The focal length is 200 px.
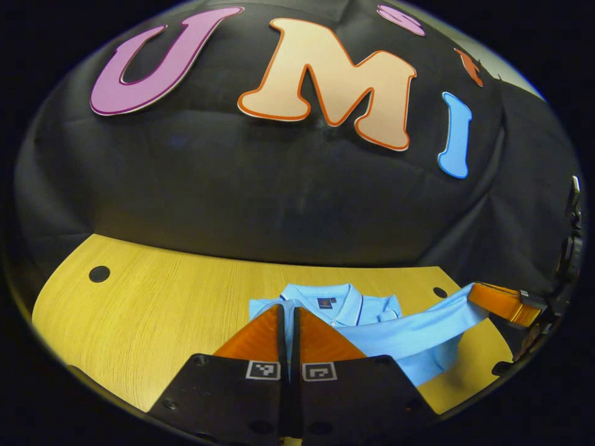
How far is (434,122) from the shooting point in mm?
321

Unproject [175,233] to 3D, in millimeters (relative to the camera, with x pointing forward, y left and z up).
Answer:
(343, 244, -23)

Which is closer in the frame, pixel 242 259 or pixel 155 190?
pixel 155 190

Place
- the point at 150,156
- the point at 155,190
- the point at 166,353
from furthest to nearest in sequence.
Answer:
the point at 155,190 > the point at 150,156 > the point at 166,353

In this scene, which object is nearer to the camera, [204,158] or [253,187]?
[204,158]

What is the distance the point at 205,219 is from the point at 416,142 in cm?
46.6

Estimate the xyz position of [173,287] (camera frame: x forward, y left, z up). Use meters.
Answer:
(0.282, 0.217, -0.129)

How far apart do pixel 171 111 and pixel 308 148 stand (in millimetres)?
244

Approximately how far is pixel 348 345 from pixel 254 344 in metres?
0.05

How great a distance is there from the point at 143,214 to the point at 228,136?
9.45 inches

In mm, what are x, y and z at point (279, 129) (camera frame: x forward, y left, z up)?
(282, 27, 168)

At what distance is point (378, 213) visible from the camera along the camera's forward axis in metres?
0.40

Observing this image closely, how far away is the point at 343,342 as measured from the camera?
86 mm

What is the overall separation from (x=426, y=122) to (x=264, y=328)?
500 millimetres

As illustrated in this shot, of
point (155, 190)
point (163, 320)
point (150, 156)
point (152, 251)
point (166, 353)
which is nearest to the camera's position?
point (166, 353)

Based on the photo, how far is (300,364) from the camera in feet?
0.22

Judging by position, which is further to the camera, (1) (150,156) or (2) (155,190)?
(2) (155,190)

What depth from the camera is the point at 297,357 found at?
73mm

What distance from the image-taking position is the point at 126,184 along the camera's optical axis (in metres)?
0.26

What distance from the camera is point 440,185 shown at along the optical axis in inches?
15.27

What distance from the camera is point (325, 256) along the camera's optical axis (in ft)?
1.45

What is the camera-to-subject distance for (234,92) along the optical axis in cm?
23.5

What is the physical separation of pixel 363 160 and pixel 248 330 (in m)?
0.35
